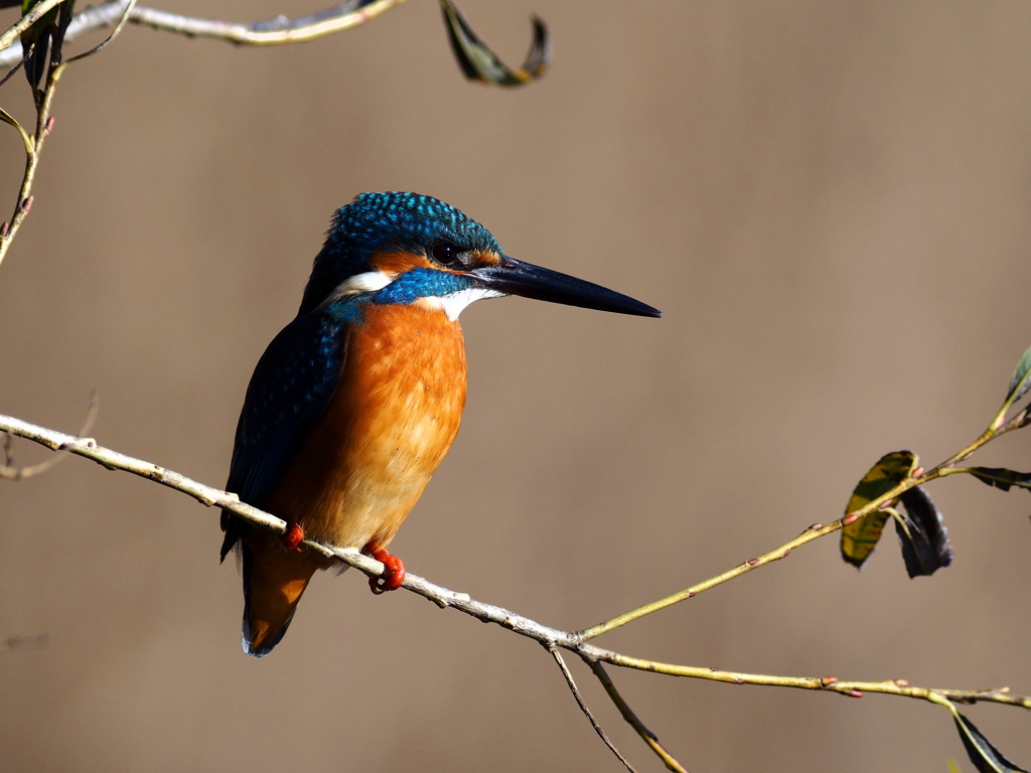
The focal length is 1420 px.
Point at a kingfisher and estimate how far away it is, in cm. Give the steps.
Location: (366, 391)
Edges: (243, 638), (465, 217)
Size in pixels = √((465 − 243)² + (638 − 217)²) = 476 px
Physical size ≈ 11.2 cm
Distance from the camera = focal length × physical size / size in pixels = 1420 × 11.2 / 476 = 33.4 cm
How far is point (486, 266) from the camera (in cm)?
34.1
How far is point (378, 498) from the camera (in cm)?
32.5
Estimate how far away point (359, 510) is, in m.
0.326
